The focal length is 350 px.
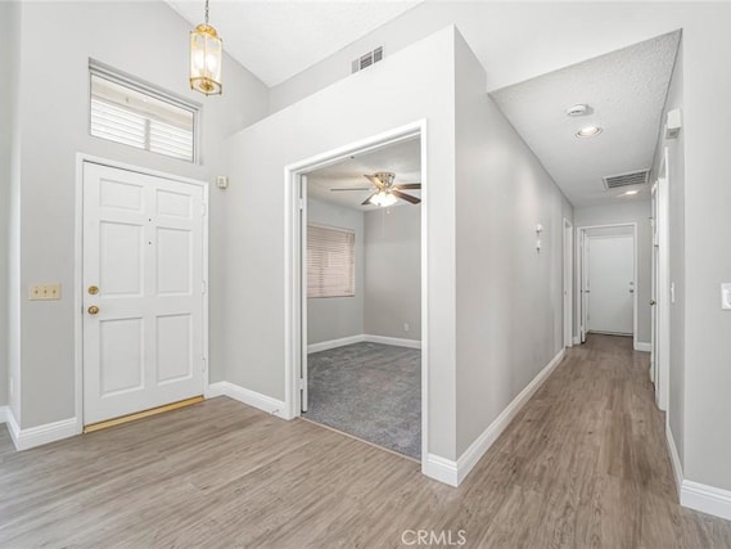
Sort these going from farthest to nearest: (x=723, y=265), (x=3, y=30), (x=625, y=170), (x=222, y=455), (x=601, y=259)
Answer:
(x=601, y=259), (x=625, y=170), (x=3, y=30), (x=222, y=455), (x=723, y=265)

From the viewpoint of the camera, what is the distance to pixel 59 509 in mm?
1856

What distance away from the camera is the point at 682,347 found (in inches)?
77.3

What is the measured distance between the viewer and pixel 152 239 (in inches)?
123

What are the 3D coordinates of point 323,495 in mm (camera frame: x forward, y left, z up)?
(1973, 240, -1250)

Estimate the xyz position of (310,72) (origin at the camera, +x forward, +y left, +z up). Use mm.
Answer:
(4007, 635, 2315)

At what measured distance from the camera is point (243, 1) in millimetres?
3307

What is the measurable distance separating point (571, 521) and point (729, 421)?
0.94m

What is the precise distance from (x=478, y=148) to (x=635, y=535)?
2.30 metres

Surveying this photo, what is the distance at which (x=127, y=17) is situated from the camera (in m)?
3.04

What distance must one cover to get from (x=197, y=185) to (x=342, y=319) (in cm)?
365

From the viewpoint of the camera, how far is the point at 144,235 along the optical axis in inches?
121

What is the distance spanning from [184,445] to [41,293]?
5.05 ft

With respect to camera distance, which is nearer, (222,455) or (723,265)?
(723,265)

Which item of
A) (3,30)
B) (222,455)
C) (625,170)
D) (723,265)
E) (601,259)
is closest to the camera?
(723,265)

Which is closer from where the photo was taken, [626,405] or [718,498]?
[718,498]

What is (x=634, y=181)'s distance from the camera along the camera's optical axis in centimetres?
476

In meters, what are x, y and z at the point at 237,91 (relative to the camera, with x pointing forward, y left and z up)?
(3.88, 1.43, 2.03)

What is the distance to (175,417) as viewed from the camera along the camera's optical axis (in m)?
3.06

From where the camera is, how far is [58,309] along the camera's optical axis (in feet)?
8.70

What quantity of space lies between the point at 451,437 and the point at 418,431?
75 centimetres

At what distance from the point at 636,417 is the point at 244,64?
5265 mm
